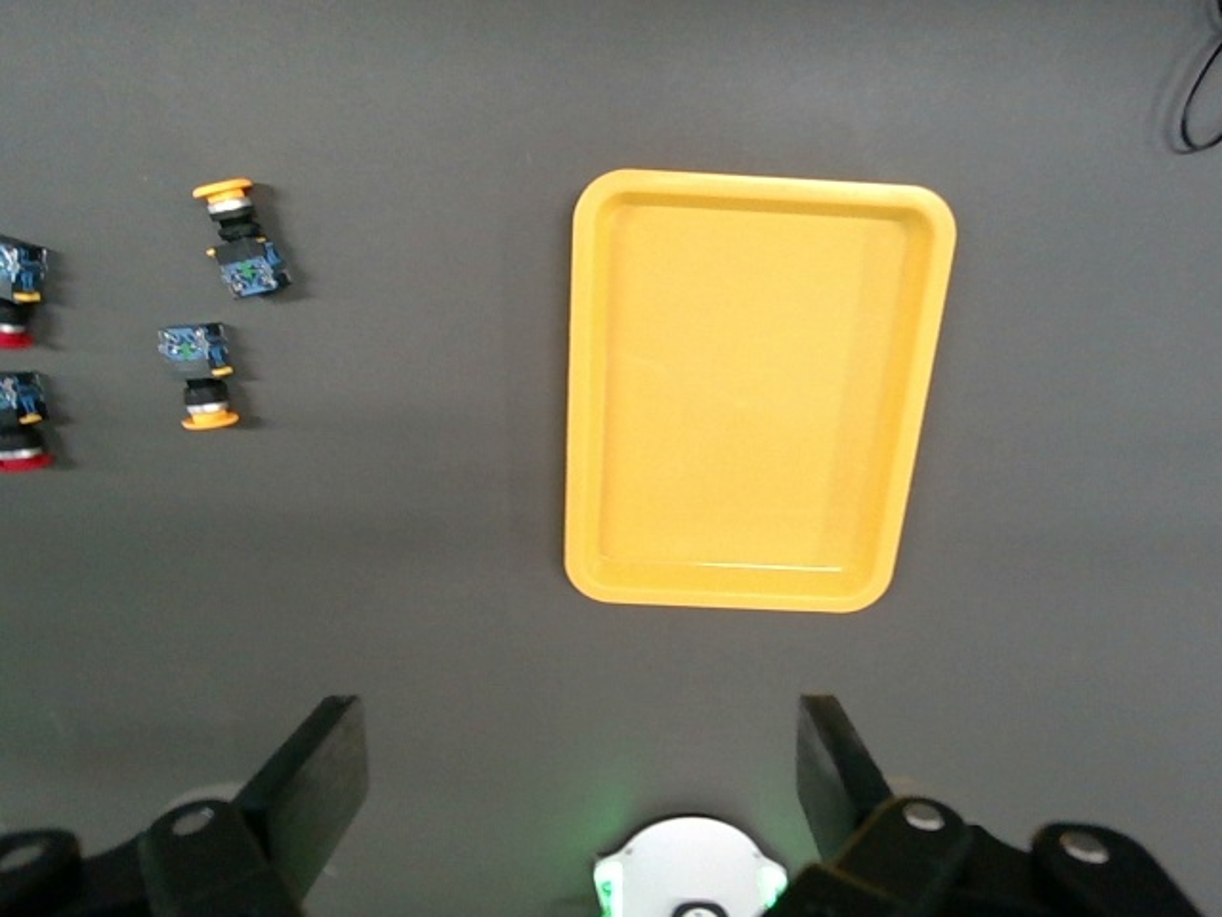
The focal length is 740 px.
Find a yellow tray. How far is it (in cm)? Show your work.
Location: (758, 394)
Edge pixels: (743, 608), (767, 179)
Apparent size = √((767 - 743)² + (608 - 179)²) = 430 px
True size ≈ 33.5 cm
Depth = focal length × true size / apparent size = 740 × 33.5 / 430 = 57.7 cm
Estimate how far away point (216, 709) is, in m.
0.689
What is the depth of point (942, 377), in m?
0.573
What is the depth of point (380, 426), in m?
0.594
